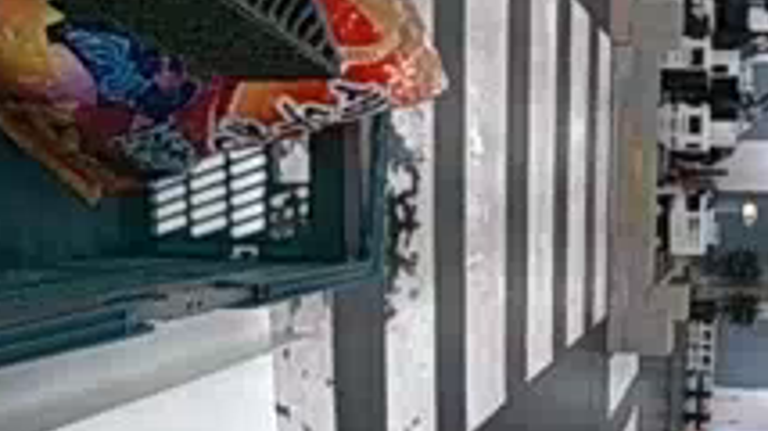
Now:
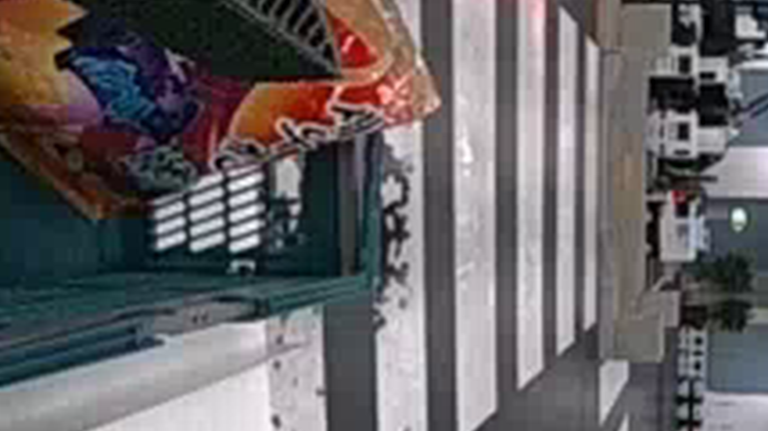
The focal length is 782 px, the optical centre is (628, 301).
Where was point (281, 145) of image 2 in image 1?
[283, 125]
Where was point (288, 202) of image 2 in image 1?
[292, 187]
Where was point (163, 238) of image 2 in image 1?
[163, 222]
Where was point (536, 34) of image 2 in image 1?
[548, 25]
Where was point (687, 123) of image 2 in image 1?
[698, 116]
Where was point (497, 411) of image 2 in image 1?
[505, 402]
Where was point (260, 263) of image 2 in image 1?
[263, 249]
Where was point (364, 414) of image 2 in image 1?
[372, 405]
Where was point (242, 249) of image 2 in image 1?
[244, 234]
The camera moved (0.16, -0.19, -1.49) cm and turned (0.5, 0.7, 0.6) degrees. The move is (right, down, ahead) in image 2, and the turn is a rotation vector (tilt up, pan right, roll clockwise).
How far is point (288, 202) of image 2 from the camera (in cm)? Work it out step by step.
Same point in image 1: (292, 187)
Lens distortion: small
Without the rotation = (292, 187) rotated by (-0.5, -0.7, -0.6) degrees = (280, 197)
Shift in x = 280 - 288 = -8 px, too small to triangulate
Depth by eye ≈ 47.7 cm
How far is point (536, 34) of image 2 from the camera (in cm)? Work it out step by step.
Same point in image 1: (548, 25)
Lens distortion: small
Without the rotation = (548, 25) rotated by (-0.5, -0.7, -0.6) degrees = (536, 33)
Shift in y = 33 - 34 = -1 px, too small to triangulate
Depth by eye ≈ 431.7 cm
